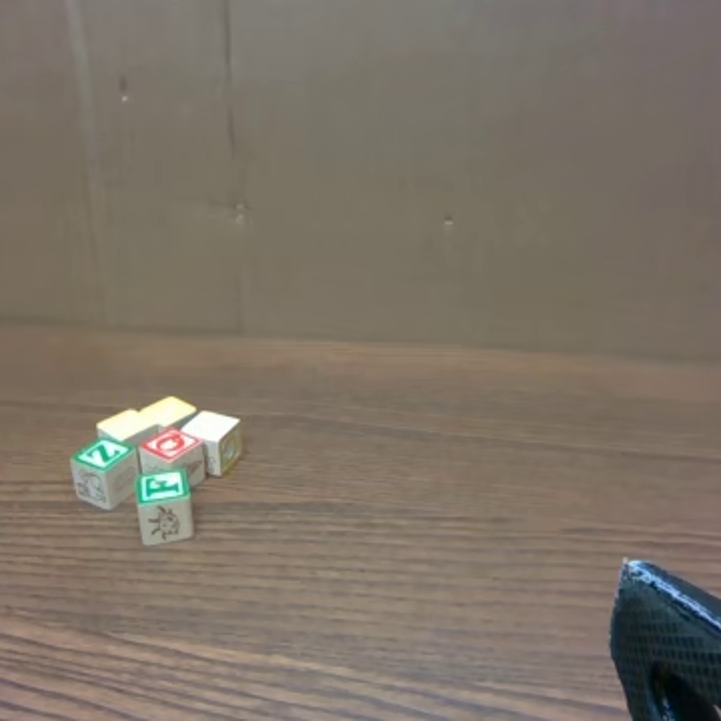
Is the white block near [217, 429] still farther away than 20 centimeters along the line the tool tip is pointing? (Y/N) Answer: Y
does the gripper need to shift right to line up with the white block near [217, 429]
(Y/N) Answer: N
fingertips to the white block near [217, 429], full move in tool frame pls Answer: left: 5.4 centimeters, down: 15.3 centimeters, forward: 30.4 centimeters
